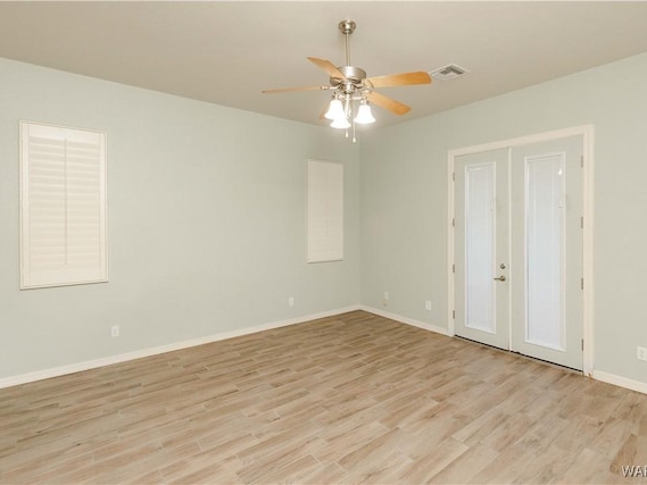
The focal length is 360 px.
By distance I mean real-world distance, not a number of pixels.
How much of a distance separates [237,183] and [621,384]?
454cm

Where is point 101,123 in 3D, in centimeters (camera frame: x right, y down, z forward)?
(-226, -122, 370)

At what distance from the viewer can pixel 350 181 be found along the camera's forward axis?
596 cm

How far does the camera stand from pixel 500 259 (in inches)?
166

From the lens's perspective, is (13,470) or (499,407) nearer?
(13,470)

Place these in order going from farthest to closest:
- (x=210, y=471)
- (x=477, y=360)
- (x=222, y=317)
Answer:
(x=222, y=317) > (x=477, y=360) > (x=210, y=471)

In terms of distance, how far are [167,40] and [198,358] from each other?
3.10m

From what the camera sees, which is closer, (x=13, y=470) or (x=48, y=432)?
(x=13, y=470)

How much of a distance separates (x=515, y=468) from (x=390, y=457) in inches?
29.4

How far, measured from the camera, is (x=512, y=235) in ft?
13.4

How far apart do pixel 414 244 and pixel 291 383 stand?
274 cm

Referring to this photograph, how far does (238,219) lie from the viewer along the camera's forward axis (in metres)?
4.73

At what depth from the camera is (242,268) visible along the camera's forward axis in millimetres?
4800

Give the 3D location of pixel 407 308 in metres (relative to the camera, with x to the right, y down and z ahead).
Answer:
(1.23, 0.97, 5.33)

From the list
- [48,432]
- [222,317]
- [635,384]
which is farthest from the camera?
[222,317]

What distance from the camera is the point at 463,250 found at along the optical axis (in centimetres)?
461

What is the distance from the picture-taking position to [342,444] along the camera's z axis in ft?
8.06

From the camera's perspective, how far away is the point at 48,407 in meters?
2.94

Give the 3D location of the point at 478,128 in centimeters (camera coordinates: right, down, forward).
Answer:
(185, -136, 437)

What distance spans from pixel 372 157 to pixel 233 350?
356 centimetres

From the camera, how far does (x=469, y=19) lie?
2.60 meters

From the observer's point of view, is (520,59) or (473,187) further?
(473,187)

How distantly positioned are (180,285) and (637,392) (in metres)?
4.61
